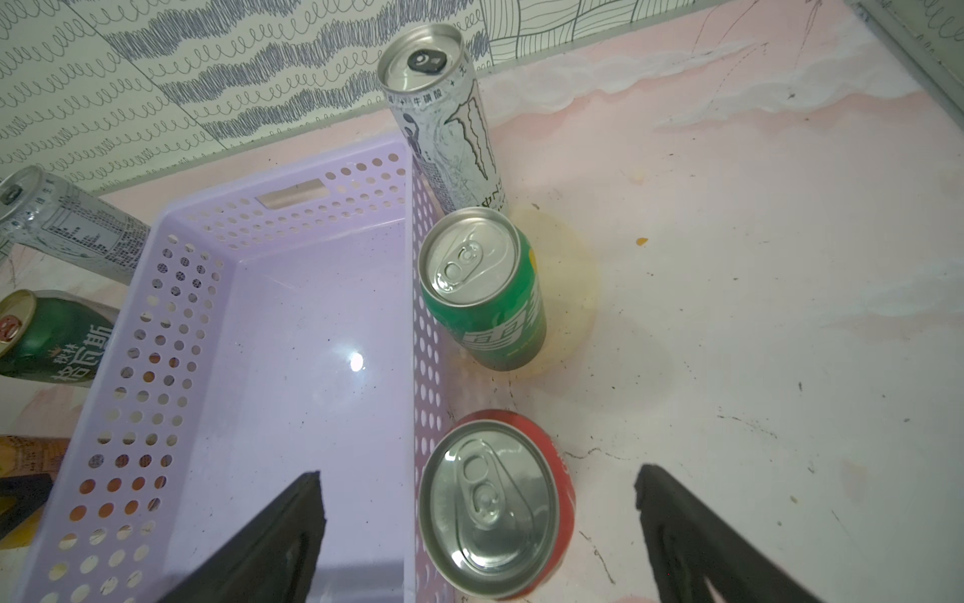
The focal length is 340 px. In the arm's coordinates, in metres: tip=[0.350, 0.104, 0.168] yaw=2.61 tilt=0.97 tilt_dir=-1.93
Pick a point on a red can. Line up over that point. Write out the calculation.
Red can: pixel (496, 506)
Where the gripper would land: (503, 487)
Offset right in the image ≈ -0.004 m
Offset up in the image ≈ -0.006 m
Image right, in the arm's axes = (cos(yaw), sin(yaw)) = (cos(2.61), sin(2.61)) = (-0.862, 0.507)
Image up, in the arm's axes = (-sin(yaw), cos(yaw)) = (-0.507, -0.862)
Move = offset right · image right + offset up · image up = -0.004 · (-0.862, 0.507) + (-0.006) · (-0.507, -0.862) = (0.006, 0.003) m
Target = tip + move = (0.350, 0.104) + (0.006, 0.003) = (0.356, 0.107) m
Distance to move = √(0.006² + 0.003²) = 0.007 m
Already lined up (within 0.02 m)? 0.007 < 0.02, so yes
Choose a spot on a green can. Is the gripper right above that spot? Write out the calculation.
Green can: pixel (482, 293)
Where the gripper would land: (503, 487)
Offset right in the image ≈ -0.008 m
Offset up in the image ≈ 0.078 m
Image right, in the arm's axes = (cos(yaw), sin(yaw)) = (cos(2.61), sin(2.61)) = (-0.862, 0.507)
Image up, in the arm's axes = (-sin(yaw), cos(yaw)) = (-0.507, -0.862)
Move = offset right · image right + offset up · image up = -0.008 · (-0.862, 0.507) + 0.078 · (-0.507, -0.862) = (-0.033, -0.071) m
Target = tip + move = (0.350, 0.104) + (-0.033, -0.071) = (0.317, 0.033) m
Distance to move = √((-0.033)² + (-0.071)²) = 0.078 m
Lined up (within 0.02 m)? 0.078 ≥ 0.02, so no
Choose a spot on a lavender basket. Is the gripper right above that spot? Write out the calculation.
Lavender basket: pixel (157, 366)
Where the gripper would land: (503, 487)
Offset right in the image ≈ -0.306 m
Offset up in the image ≈ 0.082 m
Image right, in the arm's axes = (cos(yaw), sin(yaw)) = (cos(2.61), sin(2.61)) = (-0.862, 0.507)
Image up, in the arm's axes = (-sin(yaw), cos(yaw)) = (-0.507, -0.862)
Move = offset right · image right + offset up · image up = -0.306 · (-0.862, 0.507) + 0.082 · (-0.507, -0.862) = (0.222, -0.226) m
Target = tip + move = (0.350, 0.104) + (0.222, -0.226) = (0.572, -0.122) m
Distance to move = √(0.222² + (-0.226)²) = 0.317 m
Lined up (within 0.02 m)? 0.317 ≥ 0.02, so no
